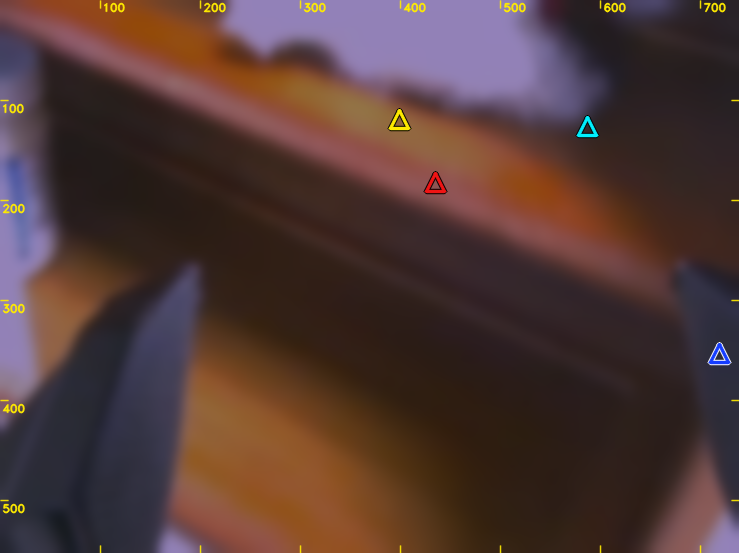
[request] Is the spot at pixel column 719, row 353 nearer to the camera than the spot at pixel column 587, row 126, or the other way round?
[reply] the spot at pixel column 719, row 353
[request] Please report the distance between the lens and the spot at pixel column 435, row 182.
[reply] about 199 millimeters
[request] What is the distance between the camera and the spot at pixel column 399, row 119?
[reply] about 215 millimeters
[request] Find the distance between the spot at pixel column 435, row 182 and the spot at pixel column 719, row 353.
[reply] about 107 millimeters
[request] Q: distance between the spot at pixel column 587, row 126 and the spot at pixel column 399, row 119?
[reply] about 53 millimeters
